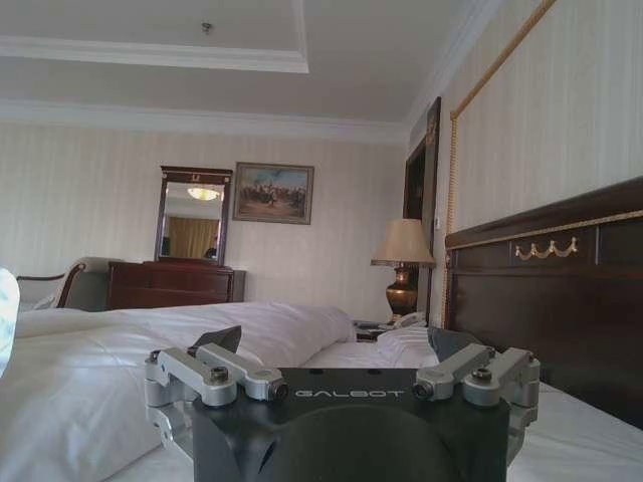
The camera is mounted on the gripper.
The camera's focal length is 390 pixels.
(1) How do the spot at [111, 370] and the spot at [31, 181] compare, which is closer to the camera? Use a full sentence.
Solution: Weighing the spot at [111, 370] against the spot at [31, 181] for camera distance, the nearer is the spot at [111, 370].
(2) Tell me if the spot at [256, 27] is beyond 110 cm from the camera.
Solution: Yes
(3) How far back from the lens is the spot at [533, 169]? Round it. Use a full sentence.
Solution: The camera's distance to the spot at [533, 169] comes out to 141 cm.
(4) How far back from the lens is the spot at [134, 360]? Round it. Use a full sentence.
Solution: The z-distance from the camera to the spot at [134, 360] is 77 cm.
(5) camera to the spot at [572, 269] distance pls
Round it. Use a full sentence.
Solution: In this image, the depth of the spot at [572, 269] is roughly 109 cm.
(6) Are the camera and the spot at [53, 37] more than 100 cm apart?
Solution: Yes
